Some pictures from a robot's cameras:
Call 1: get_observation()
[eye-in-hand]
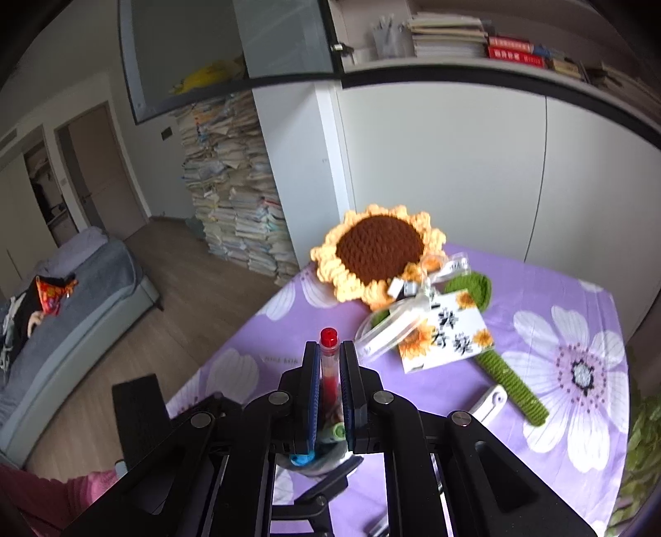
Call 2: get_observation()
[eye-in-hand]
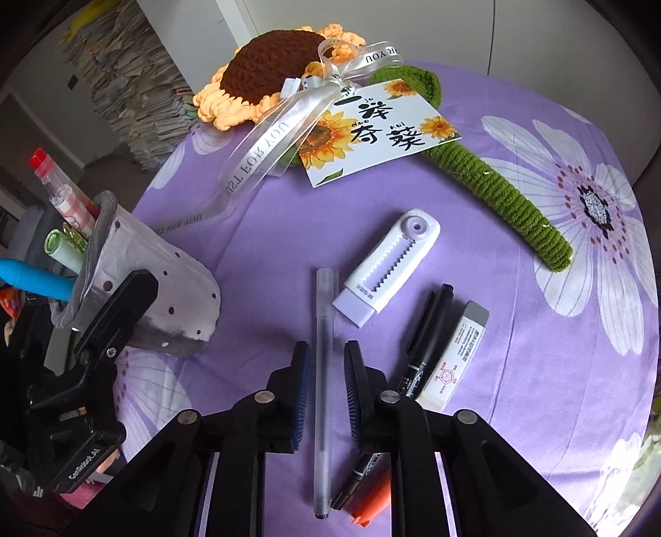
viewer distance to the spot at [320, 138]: 15.6 cm.
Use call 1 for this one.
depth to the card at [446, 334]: 25.7 cm.
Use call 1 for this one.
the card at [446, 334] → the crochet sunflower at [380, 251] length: 14.0 cm.
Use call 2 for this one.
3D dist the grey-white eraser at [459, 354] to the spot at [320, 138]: 15.9 cm.
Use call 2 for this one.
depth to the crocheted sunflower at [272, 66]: 17.2 cm.
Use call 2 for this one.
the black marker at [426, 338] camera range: 11.9 cm.
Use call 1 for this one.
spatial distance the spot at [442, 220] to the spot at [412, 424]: 64.6 cm.
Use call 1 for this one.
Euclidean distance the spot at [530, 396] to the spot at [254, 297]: 119.7 cm.
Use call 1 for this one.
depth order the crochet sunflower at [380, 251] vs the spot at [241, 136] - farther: The spot at [241, 136].
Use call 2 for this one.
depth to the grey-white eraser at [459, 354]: 11.1 cm.
